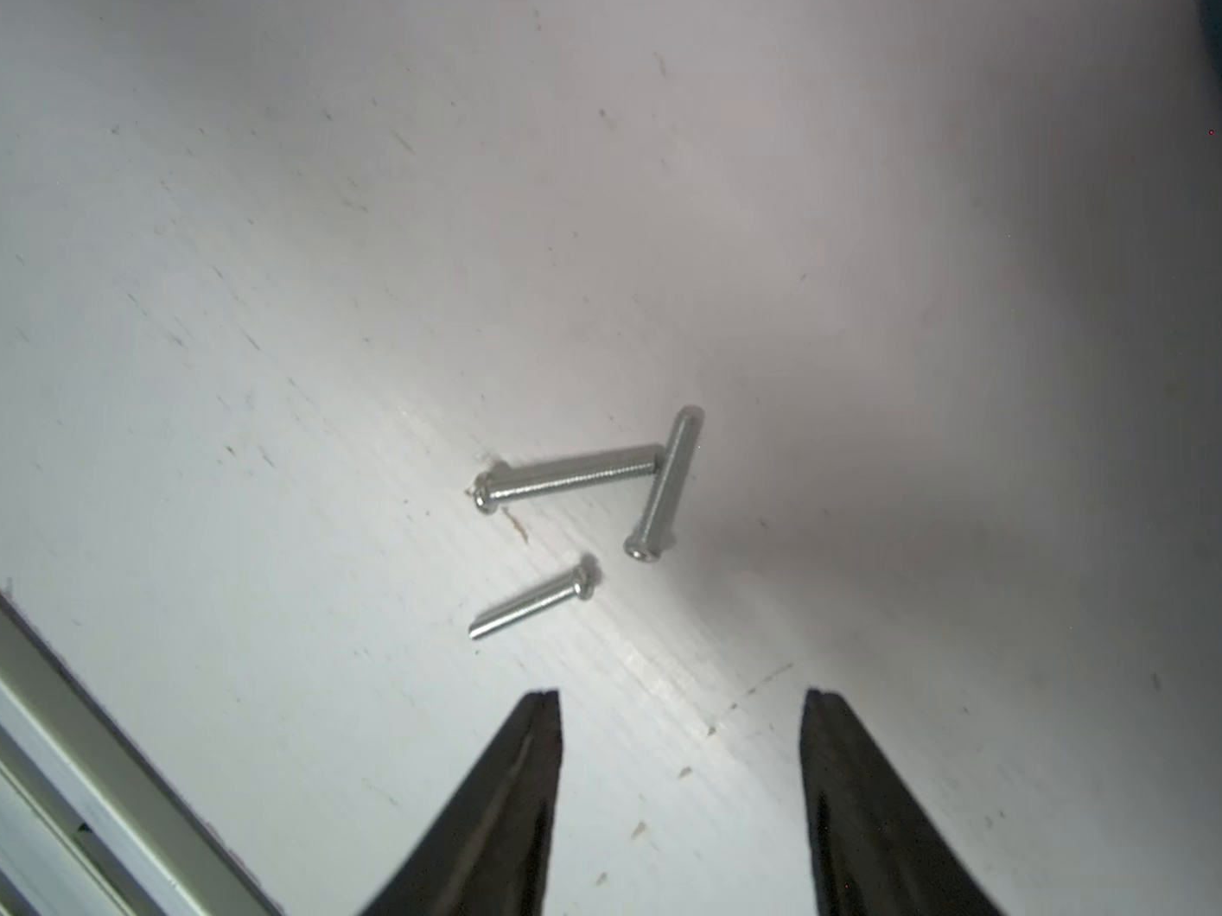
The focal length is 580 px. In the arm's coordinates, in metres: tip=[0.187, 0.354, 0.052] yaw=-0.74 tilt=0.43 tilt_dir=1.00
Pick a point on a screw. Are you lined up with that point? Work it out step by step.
Screw: at (575, 582)
Where the gripper would land: (684, 609)
Gap right in the image: about -0.026 m
Gap up in the image: about 0.006 m
Image right, in the arm's axes = (cos(yaw), sin(yaw)) = (cos(-0.74), sin(-0.74)) = (0.738, -0.674)
Image up, in the arm's axes = (-sin(yaw), cos(yaw)) = (0.674, 0.738)
Move = gap right * image right + gap up * image up = -0.026 * (0.738, -0.674) + 0.006 * (0.674, 0.738) = (-0.015, 0.022) m
Target = tip + move = (0.187, 0.354) + (-0.015, 0.022) = (0.172, 0.376) m
Length of the move = sqrt((-0.015)^2 + 0.022^2) = 0.027 m
Lined up (within 0.02 m)? 0.027 >= 0.02, so no
